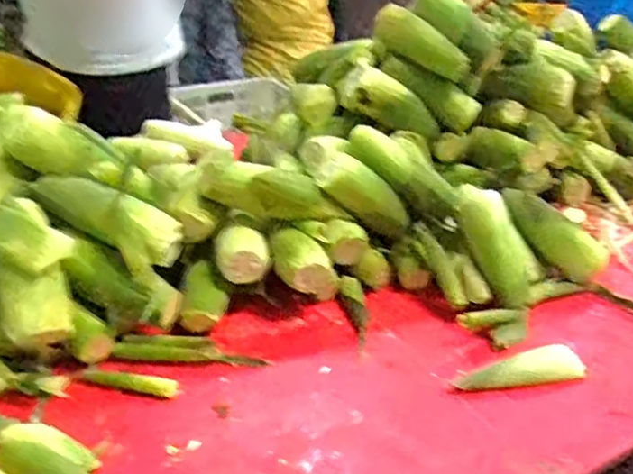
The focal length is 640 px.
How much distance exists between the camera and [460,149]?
1116 millimetres

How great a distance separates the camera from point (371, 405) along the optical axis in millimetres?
786

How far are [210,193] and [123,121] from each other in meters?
0.938

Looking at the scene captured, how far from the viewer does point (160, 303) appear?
2.748 feet

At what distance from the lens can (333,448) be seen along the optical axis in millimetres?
724

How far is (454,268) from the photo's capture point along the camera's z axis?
946 millimetres

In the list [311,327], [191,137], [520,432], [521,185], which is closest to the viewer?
[520,432]

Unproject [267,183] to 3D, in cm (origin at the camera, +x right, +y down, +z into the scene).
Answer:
(-6.5, -7.2, 88.0)

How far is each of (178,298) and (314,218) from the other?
0.731 ft

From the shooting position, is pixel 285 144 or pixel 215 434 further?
pixel 285 144

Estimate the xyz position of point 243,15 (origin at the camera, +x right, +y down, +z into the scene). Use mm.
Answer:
(-308, -952, 2826)

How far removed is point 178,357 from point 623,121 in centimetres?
98.5

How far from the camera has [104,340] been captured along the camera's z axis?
0.800 meters

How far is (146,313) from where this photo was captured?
838 mm

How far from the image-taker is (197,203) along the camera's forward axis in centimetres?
87.6

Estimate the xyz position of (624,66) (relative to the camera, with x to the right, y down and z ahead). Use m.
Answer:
(0.613, -0.341, 1.238)

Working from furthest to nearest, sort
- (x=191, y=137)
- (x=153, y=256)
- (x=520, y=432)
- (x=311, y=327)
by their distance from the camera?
(x=191, y=137)
(x=311, y=327)
(x=153, y=256)
(x=520, y=432)

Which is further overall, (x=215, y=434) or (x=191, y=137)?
(x=191, y=137)

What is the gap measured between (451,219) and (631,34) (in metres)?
0.611

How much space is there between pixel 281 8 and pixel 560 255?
209.6cm

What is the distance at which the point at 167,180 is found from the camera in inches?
40.08

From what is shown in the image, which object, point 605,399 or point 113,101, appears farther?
point 113,101

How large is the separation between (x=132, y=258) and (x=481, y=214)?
0.515m
